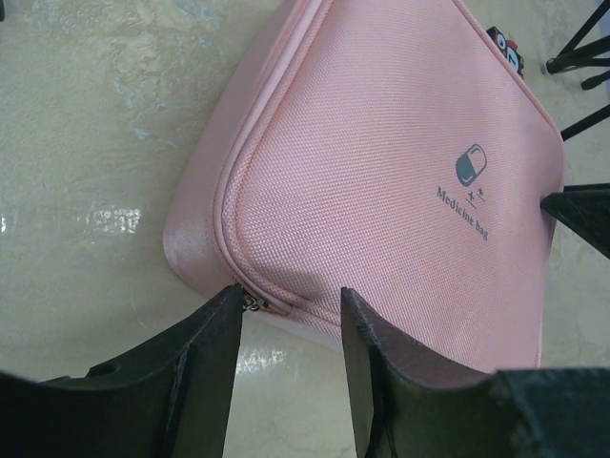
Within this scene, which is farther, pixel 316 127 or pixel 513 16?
pixel 513 16

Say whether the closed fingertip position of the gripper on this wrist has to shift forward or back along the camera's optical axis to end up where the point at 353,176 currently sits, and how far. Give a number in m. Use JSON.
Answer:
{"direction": "forward", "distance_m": 0.020}

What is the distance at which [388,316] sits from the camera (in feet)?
0.573

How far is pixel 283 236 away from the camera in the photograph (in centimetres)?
14.6

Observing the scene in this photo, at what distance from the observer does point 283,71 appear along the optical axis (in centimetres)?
15.6

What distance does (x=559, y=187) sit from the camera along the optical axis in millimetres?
297

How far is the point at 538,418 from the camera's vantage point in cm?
3.1

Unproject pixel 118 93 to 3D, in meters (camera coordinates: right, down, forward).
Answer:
(-0.109, -0.079, 0.209)

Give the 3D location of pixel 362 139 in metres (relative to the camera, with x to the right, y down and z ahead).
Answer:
(0.024, -0.043, 0.173)

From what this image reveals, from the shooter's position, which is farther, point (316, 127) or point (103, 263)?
point (103, 263)

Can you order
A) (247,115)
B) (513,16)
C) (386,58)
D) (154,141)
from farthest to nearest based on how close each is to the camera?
(513,16)
(154,141)
(386,58)
(247,115)

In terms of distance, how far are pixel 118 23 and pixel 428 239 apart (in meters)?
0.214

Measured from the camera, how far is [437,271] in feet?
0.648

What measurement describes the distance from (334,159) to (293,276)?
0.054 metres

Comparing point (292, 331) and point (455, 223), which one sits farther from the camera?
point (292, 331)

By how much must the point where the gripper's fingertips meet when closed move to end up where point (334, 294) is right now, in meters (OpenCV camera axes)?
(0.018, 0.002, 0.011)

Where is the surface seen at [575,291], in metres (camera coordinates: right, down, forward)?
(0.377, 0.085, 0.524)

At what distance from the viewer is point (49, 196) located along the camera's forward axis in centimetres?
18.7

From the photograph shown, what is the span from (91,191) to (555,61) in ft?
1.928

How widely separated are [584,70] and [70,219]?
2.500ft

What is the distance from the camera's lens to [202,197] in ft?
0.485

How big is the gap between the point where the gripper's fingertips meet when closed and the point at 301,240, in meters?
0.021

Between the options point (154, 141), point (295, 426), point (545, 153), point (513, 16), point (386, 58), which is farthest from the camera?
point (513, 16)

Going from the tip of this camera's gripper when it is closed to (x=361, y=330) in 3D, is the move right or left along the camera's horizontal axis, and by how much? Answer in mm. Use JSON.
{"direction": "right", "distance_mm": 21}

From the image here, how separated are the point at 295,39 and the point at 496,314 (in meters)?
0.195

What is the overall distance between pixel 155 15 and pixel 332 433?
0.304 meters

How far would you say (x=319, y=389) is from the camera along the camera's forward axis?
26.8cm
